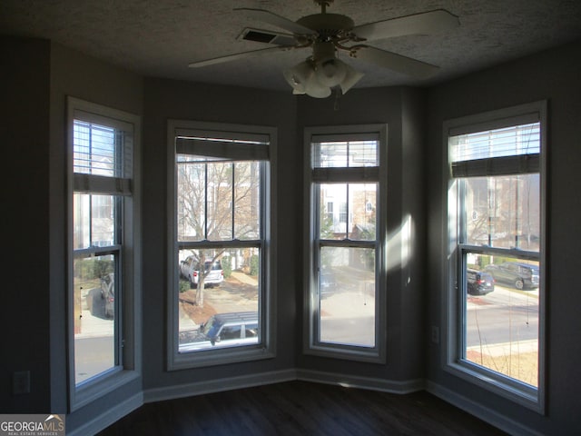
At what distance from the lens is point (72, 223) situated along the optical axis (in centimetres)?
287

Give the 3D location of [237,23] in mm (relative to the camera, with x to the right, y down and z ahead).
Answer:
(-291, -1066, 2434)

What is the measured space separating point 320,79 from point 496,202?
2.08 metres

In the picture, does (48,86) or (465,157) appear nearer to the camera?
(48,86)

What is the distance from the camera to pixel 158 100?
355 centimetres

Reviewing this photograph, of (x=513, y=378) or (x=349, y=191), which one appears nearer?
(x=513, y=378)

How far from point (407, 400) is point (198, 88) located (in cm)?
307

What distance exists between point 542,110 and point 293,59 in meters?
1.66

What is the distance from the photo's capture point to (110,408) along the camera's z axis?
3197 mm

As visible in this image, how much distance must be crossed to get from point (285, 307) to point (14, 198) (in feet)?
7.47

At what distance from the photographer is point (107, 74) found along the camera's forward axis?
3168mm

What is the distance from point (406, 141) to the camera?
12.4 ft

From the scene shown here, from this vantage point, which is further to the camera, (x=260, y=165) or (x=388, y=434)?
(x=260, y=165)

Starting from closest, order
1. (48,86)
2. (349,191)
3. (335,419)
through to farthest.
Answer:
(48,86)
(335,419)
(349,191)

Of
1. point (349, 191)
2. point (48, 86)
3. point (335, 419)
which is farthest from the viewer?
point (349, 191)

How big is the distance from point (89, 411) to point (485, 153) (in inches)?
132

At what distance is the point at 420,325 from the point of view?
3.86 meters

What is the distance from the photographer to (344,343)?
156 inches

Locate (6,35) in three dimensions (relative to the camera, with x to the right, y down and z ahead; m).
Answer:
(-1.68, -1.07, 2.62)

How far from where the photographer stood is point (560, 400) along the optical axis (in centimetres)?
277

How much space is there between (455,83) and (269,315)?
2479 mm

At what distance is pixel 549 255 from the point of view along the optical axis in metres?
2.84

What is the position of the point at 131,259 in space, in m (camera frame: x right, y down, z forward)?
(-1.22, 0.32, 3.40)
